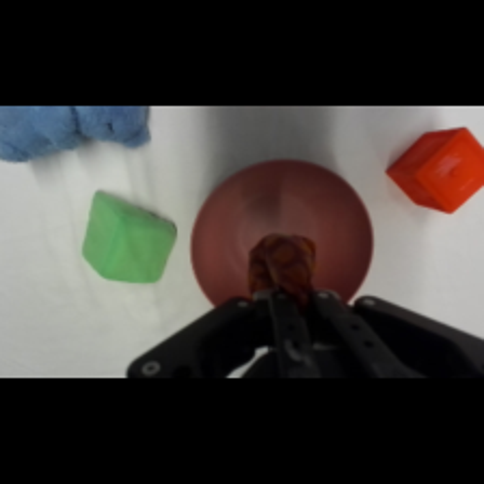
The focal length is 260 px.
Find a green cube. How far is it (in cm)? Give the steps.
Position in the image: (128, 236)
Edge pixels: (88, 227), (168, 259)
Size in the image = √((168 - 88)² + (259 - 227)²) = 86 px
Real size ≈ 9.4 cm
Depth = focal length · real size / size in the image = 260 · 9.4 / 86 = 28.4 cm
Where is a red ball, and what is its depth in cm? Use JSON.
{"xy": [284, 260], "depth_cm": 13.1}
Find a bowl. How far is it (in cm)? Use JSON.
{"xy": [243, 217], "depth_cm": 29.6}
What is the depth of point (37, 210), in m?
0.309
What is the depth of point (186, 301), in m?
0.338
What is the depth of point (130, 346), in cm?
35.9
